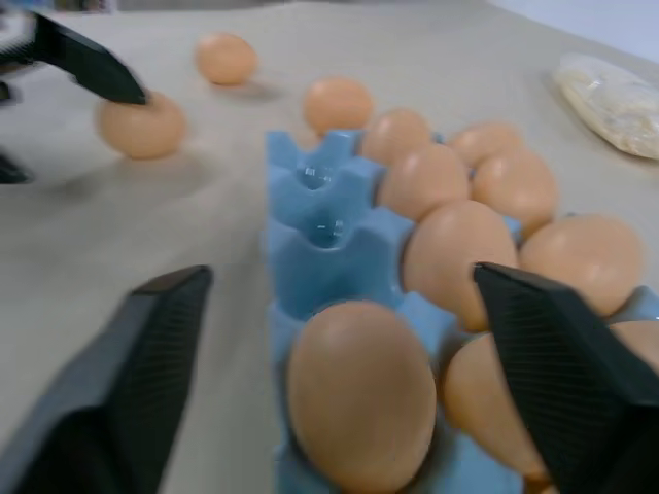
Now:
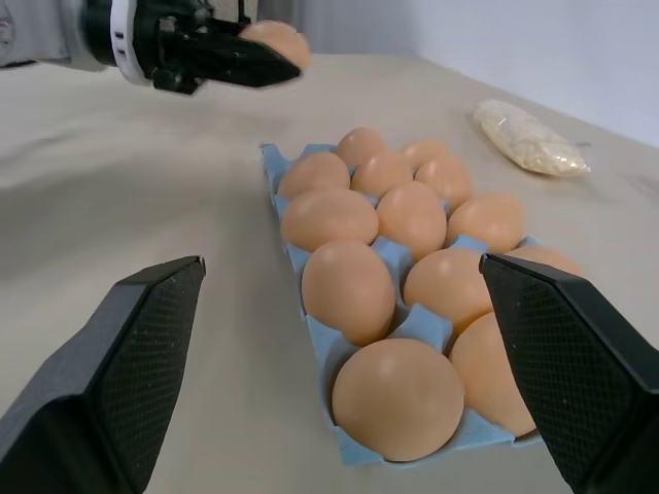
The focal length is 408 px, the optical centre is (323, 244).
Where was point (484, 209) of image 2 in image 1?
[577, 242]
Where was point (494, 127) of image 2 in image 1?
[582, 93]
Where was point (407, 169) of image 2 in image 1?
[461, 172]
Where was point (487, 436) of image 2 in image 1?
out of view
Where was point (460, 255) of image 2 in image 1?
hidden
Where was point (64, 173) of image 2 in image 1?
[31, 171]
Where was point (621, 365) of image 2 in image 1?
on the gripper
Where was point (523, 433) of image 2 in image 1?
out of view
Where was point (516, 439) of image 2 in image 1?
out of view
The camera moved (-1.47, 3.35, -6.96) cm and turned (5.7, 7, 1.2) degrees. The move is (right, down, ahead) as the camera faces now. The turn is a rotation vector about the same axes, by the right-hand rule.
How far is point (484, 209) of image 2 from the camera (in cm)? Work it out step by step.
Match in image 1: (577, 242)
Lens distortion: small
Without the rotation = (577, 242) rotated by (-5.7, -7, -1.2) degrees = (514, 277)
Disparity in y = 277 − 209 = 68 px
Pixels from centre = 277 − 244 = 33 px
Depth = (focal length × move down − pixels from centre × move ahead) ÷ disparity = (408 × 3.35 − 33 × (-6.96)) ÷ 68 = (1366.8 − (-229.68)) ÷ 68 = 1596.48 ÷ 68 = 23.5 cm
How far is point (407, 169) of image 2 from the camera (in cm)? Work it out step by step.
Match in image 1: (461, 172)
Lens distortion: small
Without the rotation = (461, 172) rotated by (-5.7, -7, -1.2) degrees = (405, 213)
Disparity in y = 213 − 169 = 44 px
Pixels from centre = 213 − 244 = -31 px
Depth = (focal length × move down − pixels from centre × move ahead) ÷ disparity = (408 × 3.35 − (-31) × (-6.96)) ÷ 44 = (1366.8 − 215.76) ÷ 44 = 1151.04 ÷ 44 = 26.2 cm
